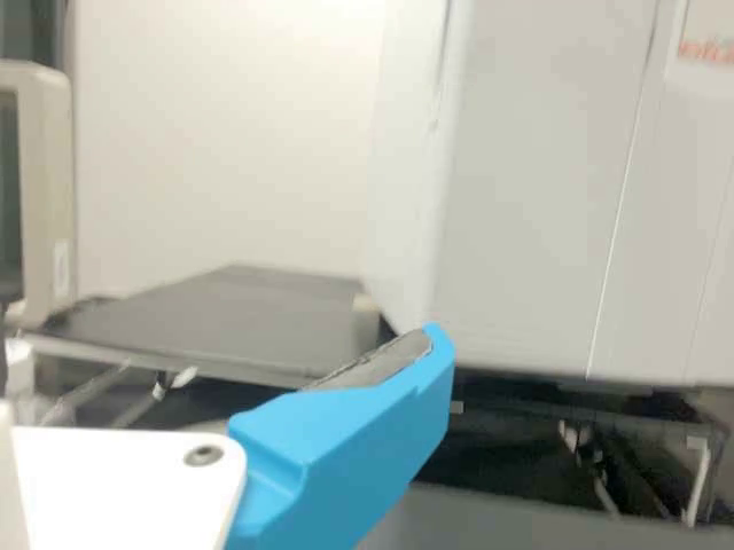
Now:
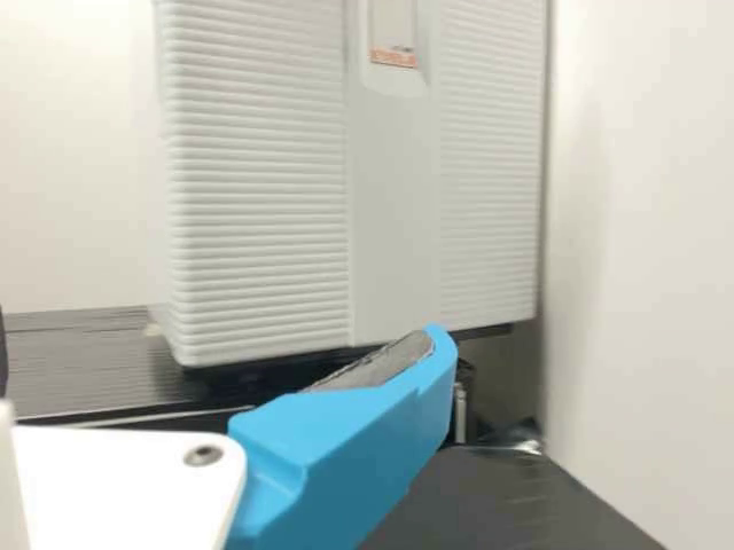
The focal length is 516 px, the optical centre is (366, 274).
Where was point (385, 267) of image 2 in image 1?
[646, 291]
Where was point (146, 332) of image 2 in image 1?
[355, 301]
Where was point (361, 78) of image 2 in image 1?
[664, 72]
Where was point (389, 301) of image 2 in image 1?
[641, 330]
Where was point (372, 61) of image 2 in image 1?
[680, 54]
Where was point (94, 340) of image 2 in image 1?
[313, 300]
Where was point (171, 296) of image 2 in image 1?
[410, 280]
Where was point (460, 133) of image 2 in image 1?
out of view
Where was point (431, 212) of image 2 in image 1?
[718, 236]
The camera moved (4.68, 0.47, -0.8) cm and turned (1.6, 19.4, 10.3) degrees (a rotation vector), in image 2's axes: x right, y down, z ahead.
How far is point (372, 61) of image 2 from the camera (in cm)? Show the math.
Same point in image 1: (680, 54)
Lens distortion: small
Corrected for the turn = (680, 54) rotated by (-1.6, -19.4, -10.3) degrees = (438, 64)
Parallax in x = 438 − 372 = 66 px
Pixels from centre = 438 − 366 = 72 px
Depth = (focal length × move right − pixels from centre × move ahead) / parallax = (516 × 4.68 − 72 × (-0.8)) / 66 = (2414.88 − (-57.6)) / 66 = 2472.48 / 66 = 37.5 cm
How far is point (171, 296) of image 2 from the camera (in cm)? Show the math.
Same point in image 1: (410, 280)
Lens distortion: small
Corrected for the turn = (410, 280) rotated by (-1.6, -19.4, -10.3) degrees = (235, 303)
Parallax in x = 235 − 171 = 64 px
Pixels from centre = 235 − 366 = -131 px
Depth = (focal length × move right − pixels from centre × move ahead) / parallax = (516 × 4.68 − (-131) × (-0.8)) / 64 = (2414.88 − 104.8) / 64 = 2310.08 / 64 = 36.1 cm
